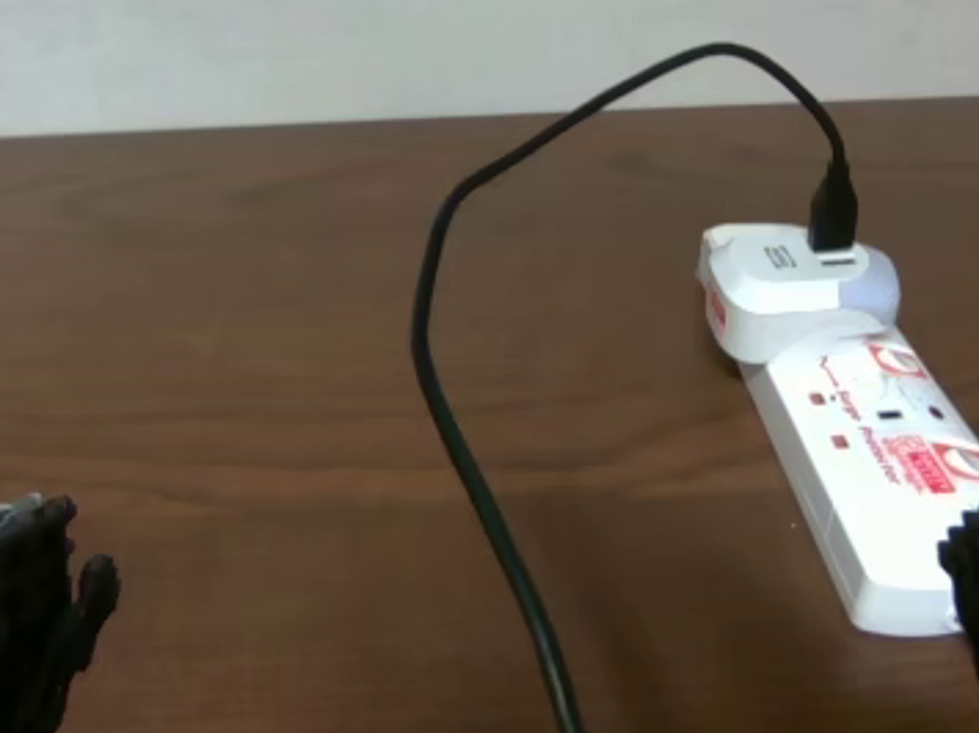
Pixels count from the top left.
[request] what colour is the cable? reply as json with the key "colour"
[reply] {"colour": "black"}
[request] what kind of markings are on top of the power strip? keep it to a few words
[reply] red printed text and logos
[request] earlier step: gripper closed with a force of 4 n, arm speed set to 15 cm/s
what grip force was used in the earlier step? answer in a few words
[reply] 4 n
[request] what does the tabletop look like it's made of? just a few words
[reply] wood or wood-look laminate
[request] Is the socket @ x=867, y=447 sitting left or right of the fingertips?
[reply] right
